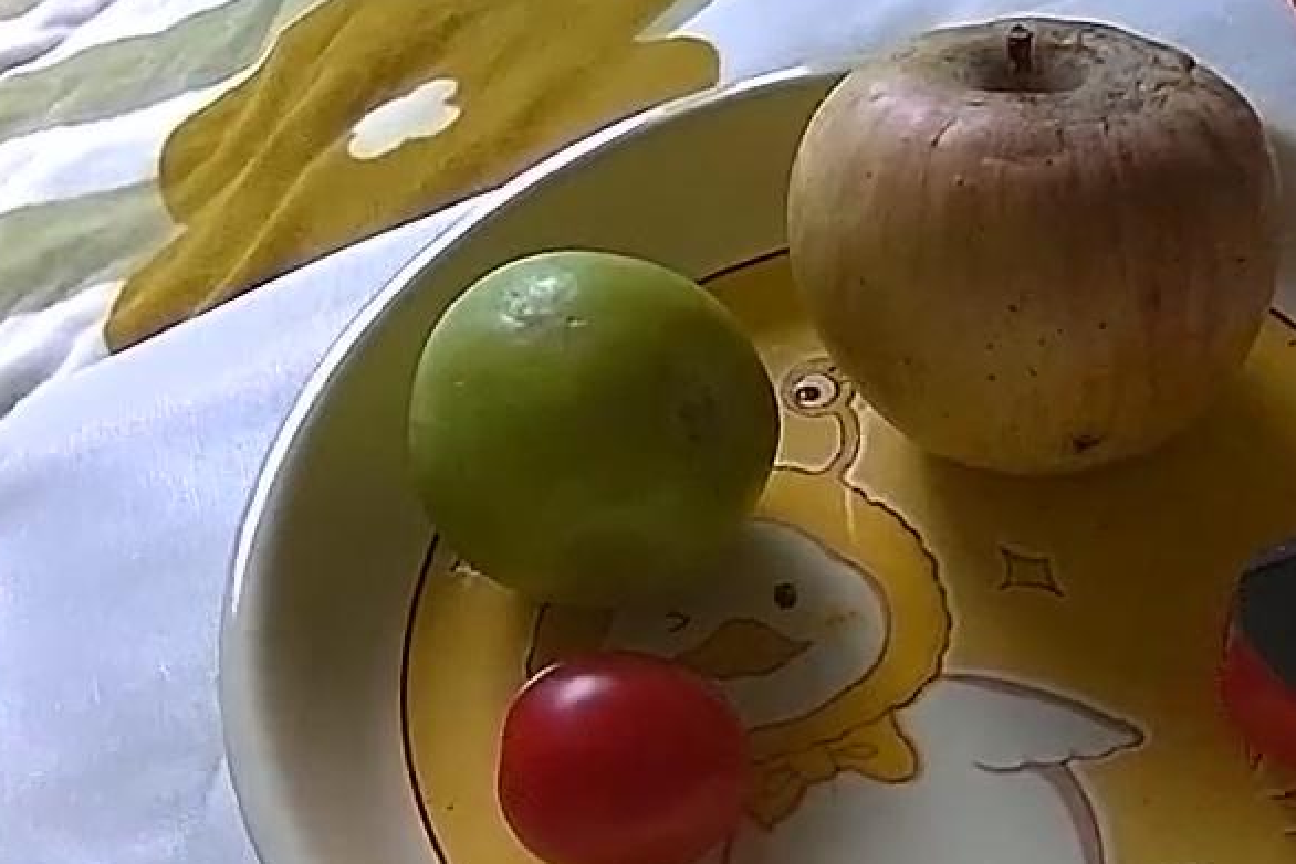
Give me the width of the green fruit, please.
53 mm

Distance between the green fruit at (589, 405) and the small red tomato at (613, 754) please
My estimate is 49 mm.

